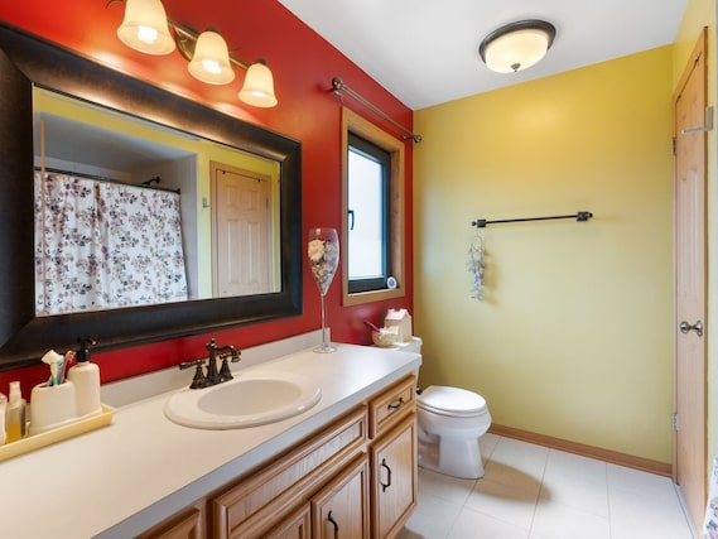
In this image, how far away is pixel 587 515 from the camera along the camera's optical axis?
5.72 ft

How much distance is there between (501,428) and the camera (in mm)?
2502

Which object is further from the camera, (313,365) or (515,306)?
(515,306)

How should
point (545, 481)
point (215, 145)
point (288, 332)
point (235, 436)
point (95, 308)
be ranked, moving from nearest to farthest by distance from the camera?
1. point (235, 436)
2. point (95, 308)
3. point (215, 145)
4. point (288, 332)
5. point (545, 481)

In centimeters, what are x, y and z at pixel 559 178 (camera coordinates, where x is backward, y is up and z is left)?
(-230, 56, -124)

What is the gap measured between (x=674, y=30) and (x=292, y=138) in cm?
202

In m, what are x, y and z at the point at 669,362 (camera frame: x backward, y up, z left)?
(-2.06, -0.51, -1.70)

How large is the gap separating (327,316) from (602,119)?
1.97 metres

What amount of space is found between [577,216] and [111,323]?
2394 millimetres

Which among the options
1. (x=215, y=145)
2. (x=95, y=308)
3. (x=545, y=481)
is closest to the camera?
(x=95, y=308)

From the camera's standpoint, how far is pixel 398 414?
4.75 feet

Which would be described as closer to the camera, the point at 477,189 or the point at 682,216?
the point at 682,216

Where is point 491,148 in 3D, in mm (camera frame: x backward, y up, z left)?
(-2495, 824, -896)

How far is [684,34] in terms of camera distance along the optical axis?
1.79 metres

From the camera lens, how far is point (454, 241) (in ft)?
8.61

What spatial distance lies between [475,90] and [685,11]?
1042 millimetres

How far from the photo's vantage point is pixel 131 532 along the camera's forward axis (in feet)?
1.82

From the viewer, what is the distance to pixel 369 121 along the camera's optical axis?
2.25m

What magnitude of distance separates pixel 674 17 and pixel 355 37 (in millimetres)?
1539

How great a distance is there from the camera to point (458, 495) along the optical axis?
1881 mm

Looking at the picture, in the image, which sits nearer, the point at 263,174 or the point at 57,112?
the point at 57,112

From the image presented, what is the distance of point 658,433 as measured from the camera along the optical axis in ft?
6.89

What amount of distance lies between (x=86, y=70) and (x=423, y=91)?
6.75 ft
